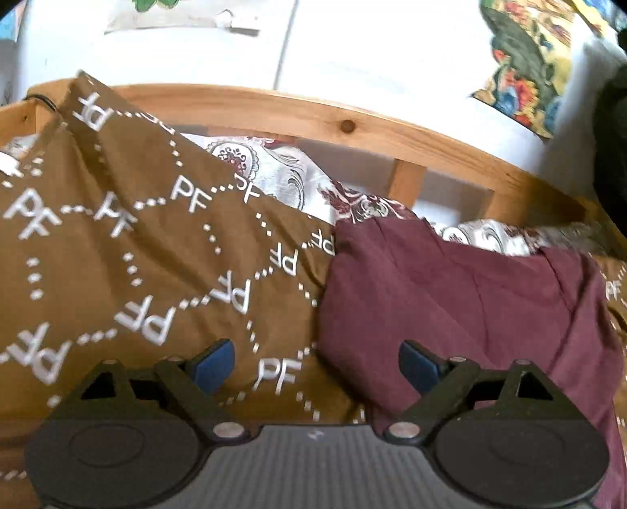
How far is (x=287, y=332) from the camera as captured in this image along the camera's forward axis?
0.757 ft

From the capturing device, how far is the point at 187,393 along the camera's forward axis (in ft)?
0.24

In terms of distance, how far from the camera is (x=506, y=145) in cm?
45.0

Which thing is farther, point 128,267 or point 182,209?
point 182,209

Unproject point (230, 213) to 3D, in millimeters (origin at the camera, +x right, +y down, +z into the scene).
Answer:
(-68, -34, 240)

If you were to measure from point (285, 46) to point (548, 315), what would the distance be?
1.629 feet

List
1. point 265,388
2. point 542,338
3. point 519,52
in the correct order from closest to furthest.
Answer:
1. point 265,388
2. point 542,338
3. point 519,52

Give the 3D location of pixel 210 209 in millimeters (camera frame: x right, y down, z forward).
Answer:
(-80, -36, 224)

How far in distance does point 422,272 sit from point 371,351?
0.397 feet

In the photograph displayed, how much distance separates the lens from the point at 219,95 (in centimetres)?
32.6

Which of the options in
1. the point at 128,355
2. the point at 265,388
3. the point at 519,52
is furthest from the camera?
the point at 519,52

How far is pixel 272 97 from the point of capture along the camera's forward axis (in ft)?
1.10

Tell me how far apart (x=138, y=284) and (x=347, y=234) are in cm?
21.1

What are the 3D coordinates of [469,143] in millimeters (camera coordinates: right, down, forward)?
(267, -195, 444)

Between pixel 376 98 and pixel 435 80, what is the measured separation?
0.351ft

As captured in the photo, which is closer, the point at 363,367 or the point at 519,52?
the point at 363,367

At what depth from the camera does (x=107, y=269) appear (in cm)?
15.2

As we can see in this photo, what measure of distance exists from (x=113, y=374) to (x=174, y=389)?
0.079ft

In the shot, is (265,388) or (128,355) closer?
(128,355)

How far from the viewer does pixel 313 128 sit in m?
0.36

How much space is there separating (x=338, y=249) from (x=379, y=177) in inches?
6.69

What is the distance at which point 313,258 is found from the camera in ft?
0.93

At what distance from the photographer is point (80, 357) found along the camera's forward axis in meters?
0.12
